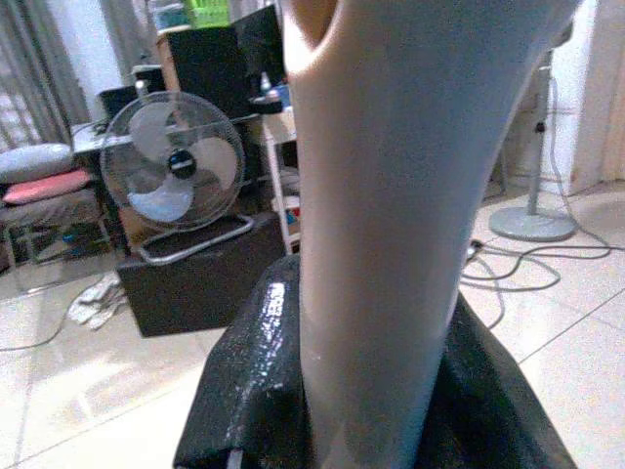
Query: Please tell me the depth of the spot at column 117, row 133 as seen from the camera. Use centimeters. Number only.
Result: 115.5
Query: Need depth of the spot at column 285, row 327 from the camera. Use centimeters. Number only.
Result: 6.2
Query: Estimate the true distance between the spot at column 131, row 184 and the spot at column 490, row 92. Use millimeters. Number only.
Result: 1275
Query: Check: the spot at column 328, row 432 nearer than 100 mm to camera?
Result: Yes
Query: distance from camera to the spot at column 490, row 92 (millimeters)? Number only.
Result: 58
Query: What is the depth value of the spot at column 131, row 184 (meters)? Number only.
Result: 1.189
